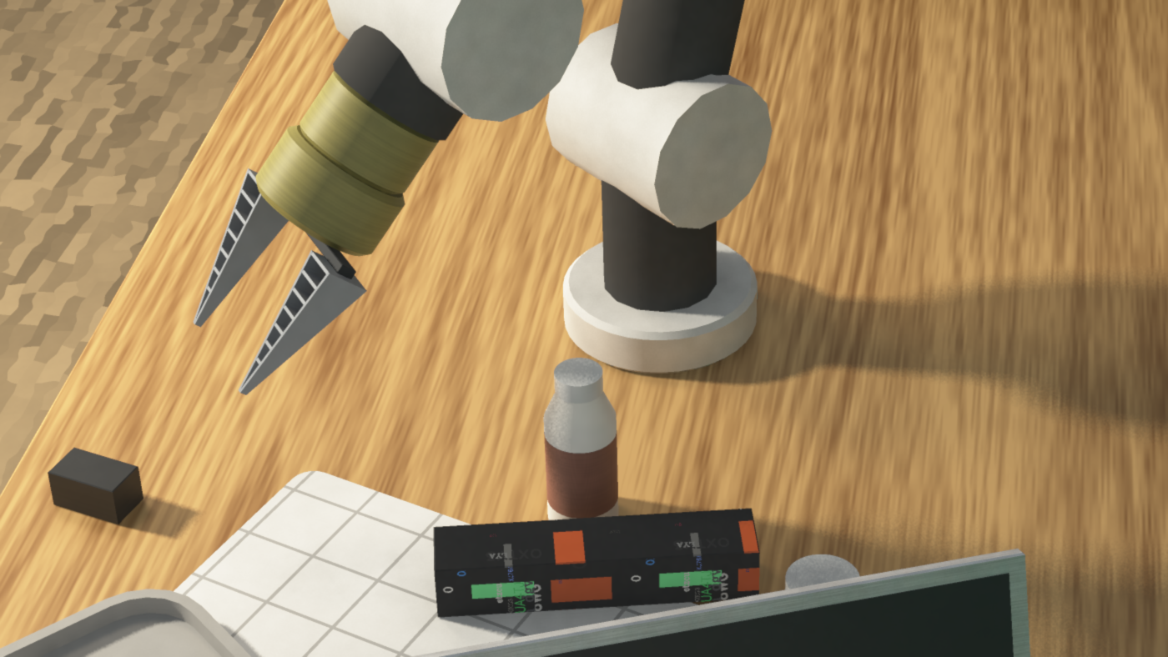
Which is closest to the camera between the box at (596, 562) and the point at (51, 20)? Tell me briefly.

Pretty sure it's the box at (596, 562).

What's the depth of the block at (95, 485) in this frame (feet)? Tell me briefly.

Roughly 5.2 feet from the viewpoint.

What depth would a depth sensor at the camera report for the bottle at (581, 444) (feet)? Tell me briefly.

5.0 feet or so.

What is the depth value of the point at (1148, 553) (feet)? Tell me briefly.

The camera is 5.1 feet from the point at (1148, 553).

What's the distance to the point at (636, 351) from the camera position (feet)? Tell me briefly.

The camera is 5.6 feet from the point at (636, 351).

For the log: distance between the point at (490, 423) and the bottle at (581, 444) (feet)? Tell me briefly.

0.5 feet or so.

